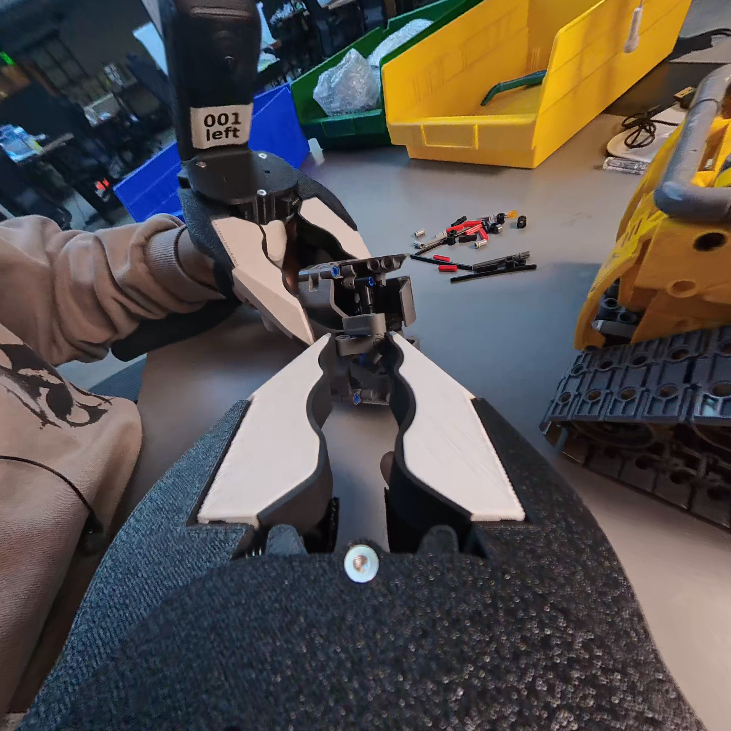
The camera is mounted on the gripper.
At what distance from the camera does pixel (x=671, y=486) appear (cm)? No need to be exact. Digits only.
13

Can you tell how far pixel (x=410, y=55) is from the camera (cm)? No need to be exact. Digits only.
37

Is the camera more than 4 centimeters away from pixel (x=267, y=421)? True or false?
True.

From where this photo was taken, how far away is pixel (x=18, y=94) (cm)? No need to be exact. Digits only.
352

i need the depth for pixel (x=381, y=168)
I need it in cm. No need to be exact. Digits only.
45

